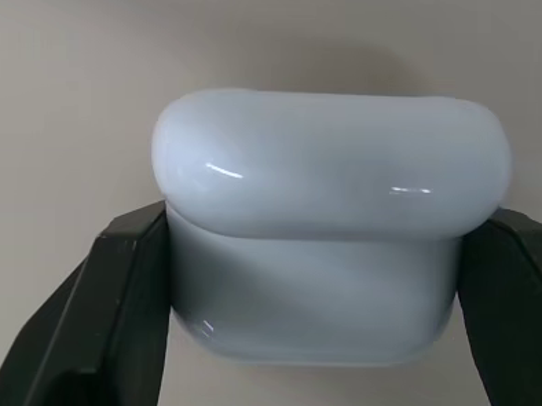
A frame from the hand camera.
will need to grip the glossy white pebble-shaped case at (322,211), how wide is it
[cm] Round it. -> The glossy white pebble-shaped case at (322,211): about 4 cm.
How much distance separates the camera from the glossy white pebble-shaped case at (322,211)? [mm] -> I'd estimate 74 mm.
